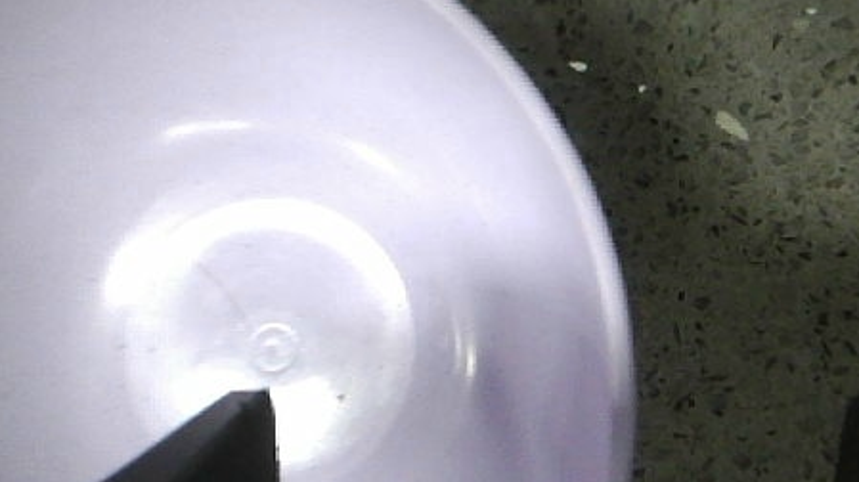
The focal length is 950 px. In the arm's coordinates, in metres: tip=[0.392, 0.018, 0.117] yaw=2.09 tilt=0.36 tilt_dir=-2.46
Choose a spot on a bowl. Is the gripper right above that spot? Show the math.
Bowl: at (253, 165)
Spot straight below the gripper: (565, 454)
Error right in the image ≈ -0.057 m
Error up in the image ≈ 0.039 m
Image right, in the arm's axes = (cos(yaw), sin(yaw)) = (cos(2.09), sin(2.09)) = (-0.496, 0.868)
Image up, in the arm's axes = (-sin(yaw), cos(yaw)) = (-0.868, -0.496)
Move = error right × image right + error up × image up = -0.057 × (-0.496, 0.868) + 0.039 × (-0.868, -0.496) = (-0.006, -0.069) m
Target = tip + move = (0.392, 0.018) + (-0.006, -0.069) = (0.386, -0.051) m
Distance to move = √((-0.006)² + (-0.069)²) = 0.069 m
Lined up (within 0.02 m)? 0.069 ≥ 0.02, so no
